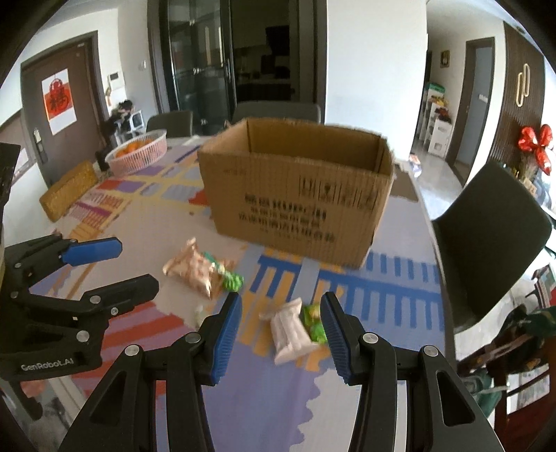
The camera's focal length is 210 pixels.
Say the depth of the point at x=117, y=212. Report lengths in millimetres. 415
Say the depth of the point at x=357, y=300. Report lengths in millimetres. 254
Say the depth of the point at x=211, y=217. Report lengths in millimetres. 376
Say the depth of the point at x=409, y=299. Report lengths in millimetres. 247
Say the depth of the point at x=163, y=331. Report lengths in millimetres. 225
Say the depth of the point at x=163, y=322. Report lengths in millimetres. 234
